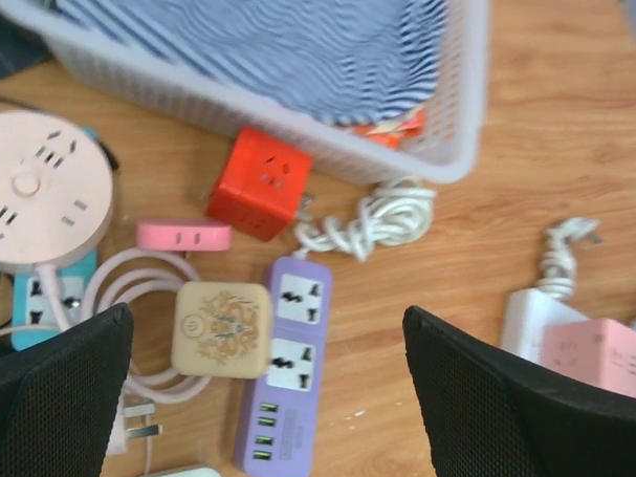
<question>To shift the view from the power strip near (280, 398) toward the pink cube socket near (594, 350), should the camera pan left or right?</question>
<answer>right</answer>
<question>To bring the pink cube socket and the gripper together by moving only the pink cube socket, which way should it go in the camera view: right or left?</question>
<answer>left</answer>
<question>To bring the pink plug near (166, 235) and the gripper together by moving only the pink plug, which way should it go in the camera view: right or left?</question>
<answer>right</answer>
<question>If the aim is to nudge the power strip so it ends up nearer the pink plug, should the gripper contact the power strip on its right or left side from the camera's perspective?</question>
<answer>right</answer>
